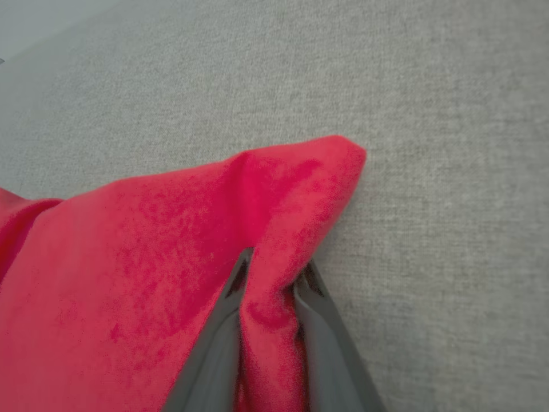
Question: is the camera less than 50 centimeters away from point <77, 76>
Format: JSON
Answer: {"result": true}

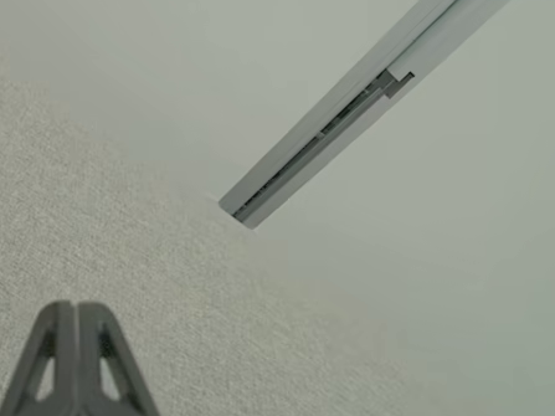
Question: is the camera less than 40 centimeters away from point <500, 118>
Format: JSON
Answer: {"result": false}

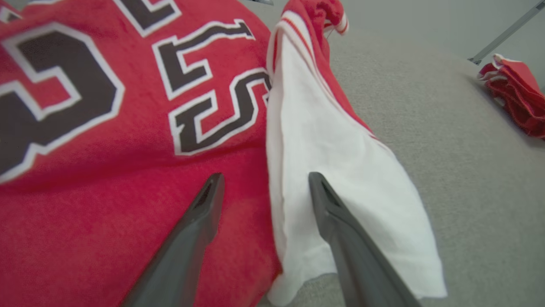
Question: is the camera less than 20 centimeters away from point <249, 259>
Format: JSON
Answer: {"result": true}

